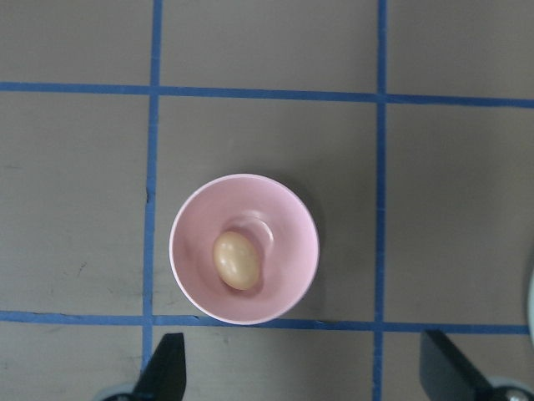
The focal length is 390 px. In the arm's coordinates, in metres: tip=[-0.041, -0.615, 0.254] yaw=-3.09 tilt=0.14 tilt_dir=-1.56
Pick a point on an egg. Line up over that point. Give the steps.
Egg: pixel (236, 259)
Where the gripper would land: (280, 265)
Gap right in the picture ≈ -0.044 m
Gap up in the picture ≈ 0.009 m
Picture right, in the arm's axes = (cos(yaw), sin(yaw)) = (cos(-3.09), sin(-3.09)) = (-0.999, -0.052)
Picture up, in the arm's axes = (-sin(yaw), cos(yaw)) = (0.052, -0.999)
Move = gap right × picture right + gap up × picture up = -0.044 × (-0.999, -0.052) + 0.009 × (0.052, -0.999) = (0.044, -0.007) m
Goal = tip + move = (-0.041, -0.615) + (0.044, -0.007) = (0.003, -0.622) m
Distance to move = √(0.044² + (-0.007)²) = 0.045 m
Lined up before the move (within 0.02 m)? 0.045 ≥ 0.02, so no
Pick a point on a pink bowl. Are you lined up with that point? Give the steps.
Pink bowl: pixel (251, 205)
Where the gripper would land: (280, 265)
Gap right in the picture ≈ -0.029 m
Gap up in the picture ≈ 0.062 m
Picture right, in the arm's axes = (cos(yaw), sin(yaw)) = (cos(-3.09), sin(-3.09)) = (-0.999, -0.052)
Picture up, in the arm's axes = (-sin(yaw), cos(yaw)) = (0.052, -0.999)
Move = gap right × picture right + gap up × picture up = -0.029 × (-0.999, -0.052) + 0.062 × (0.052, -0.999) = (0.032, -0.060) m
Goal = tip + move = (-0.041, -0.615) + (0.032, -0.060) = (-0.009, -0.675) m
Distance to move = √(0.032² + (-0.060)²) = 0.068 m
Lined up (within 0.02 m)? 0.068 ≥ 0.02, so no
